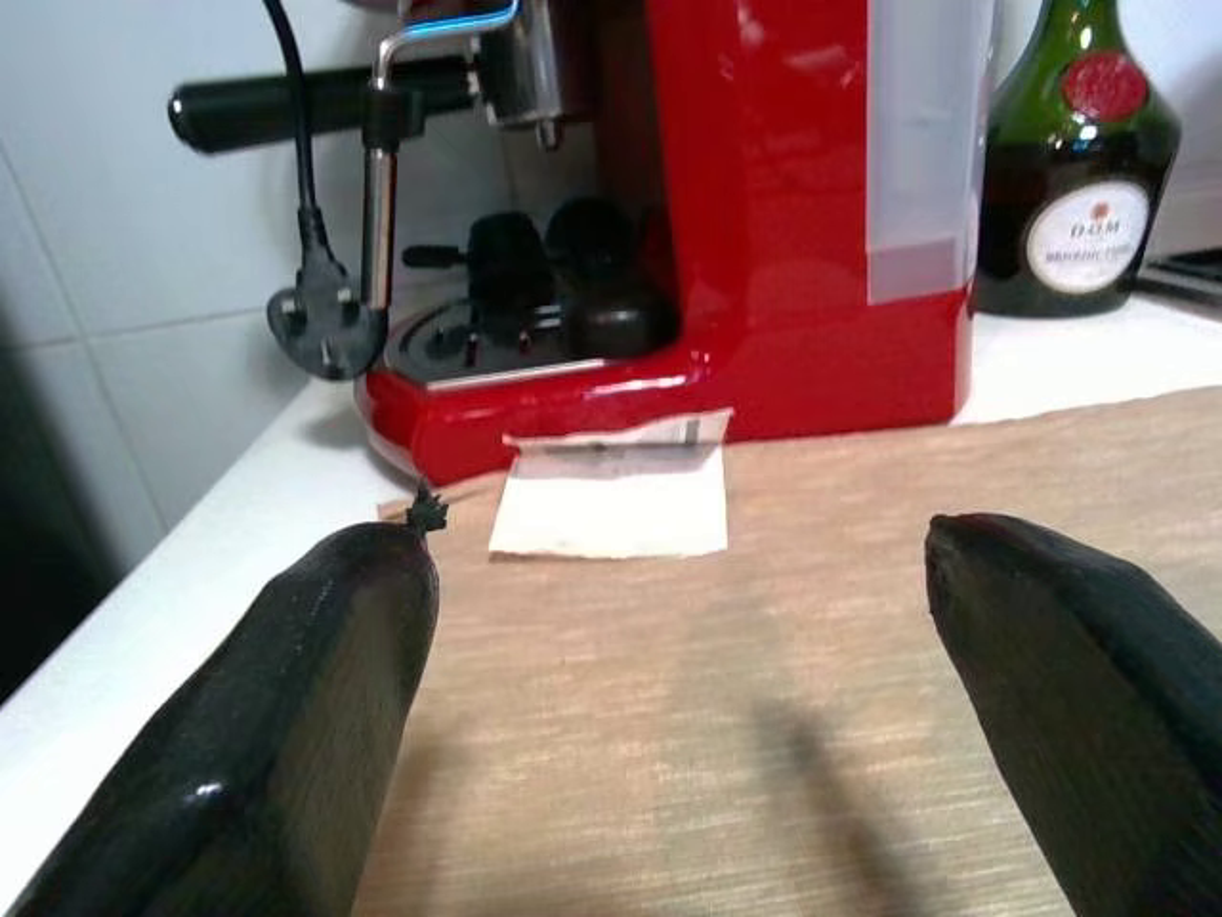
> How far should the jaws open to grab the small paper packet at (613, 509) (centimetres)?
Looks like 7.9 centimetres.
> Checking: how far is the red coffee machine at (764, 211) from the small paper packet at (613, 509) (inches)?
I get 4.6 inches.
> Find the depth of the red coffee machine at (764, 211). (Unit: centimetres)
Its depth is about 26.9 centimetres.
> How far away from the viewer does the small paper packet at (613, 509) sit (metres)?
Around 0.263 metres.
